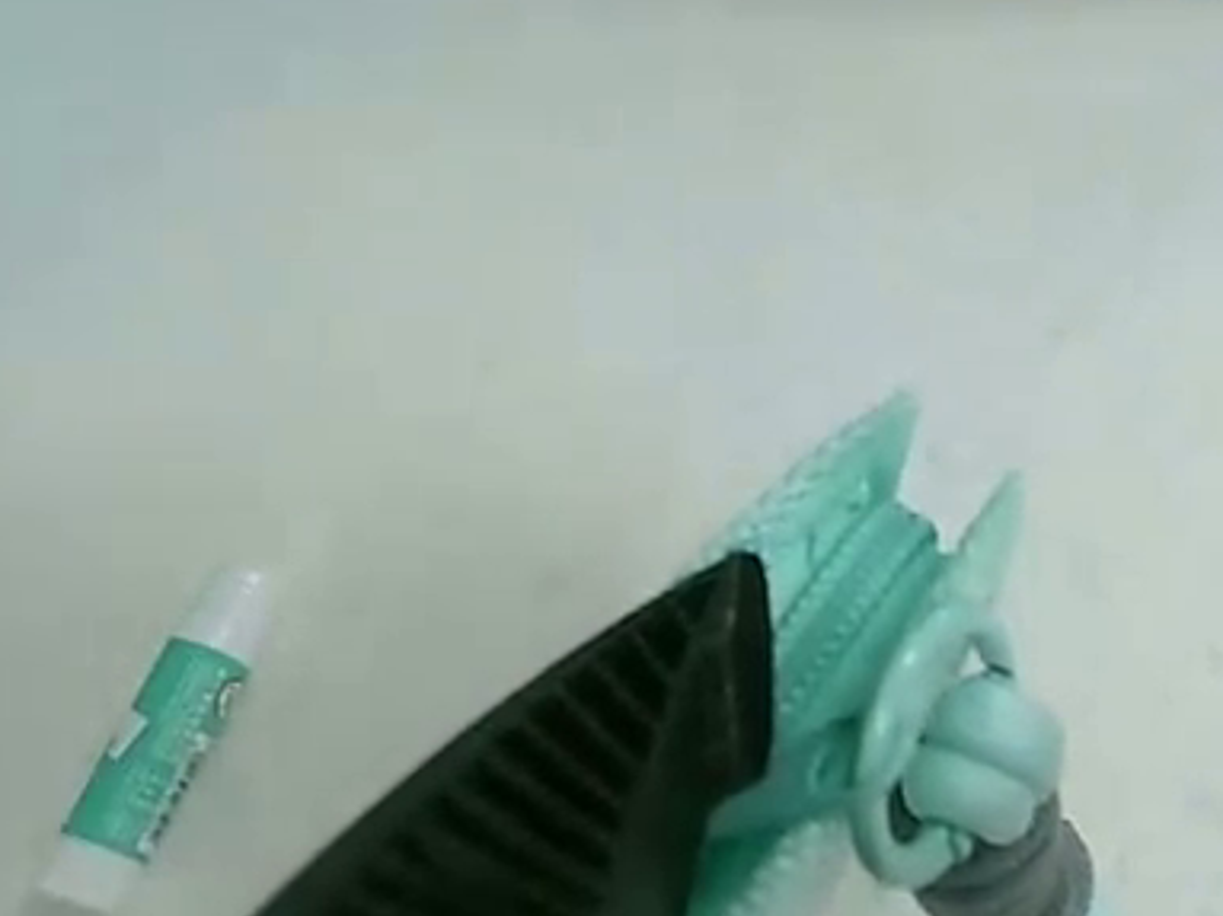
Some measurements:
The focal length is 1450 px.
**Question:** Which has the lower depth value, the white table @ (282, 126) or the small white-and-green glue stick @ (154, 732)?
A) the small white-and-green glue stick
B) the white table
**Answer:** A

